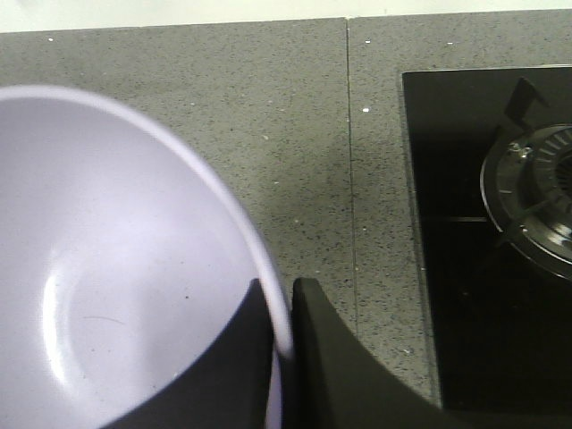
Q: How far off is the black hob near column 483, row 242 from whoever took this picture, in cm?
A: 39.1 cm
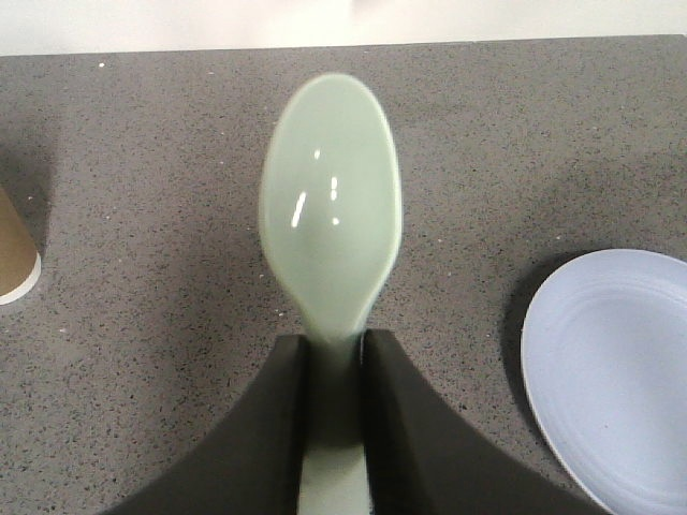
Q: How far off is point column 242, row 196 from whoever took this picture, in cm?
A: 48.3 cm
